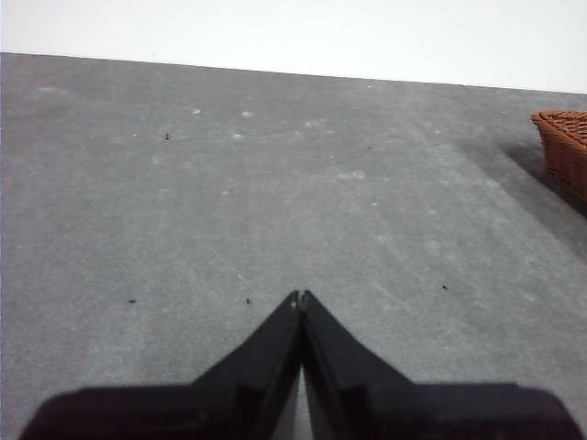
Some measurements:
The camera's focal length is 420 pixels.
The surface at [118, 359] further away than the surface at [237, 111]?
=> no
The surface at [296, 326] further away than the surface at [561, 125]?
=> no
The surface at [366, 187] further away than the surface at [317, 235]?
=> yes
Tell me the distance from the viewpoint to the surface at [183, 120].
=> 49.8 centimeters
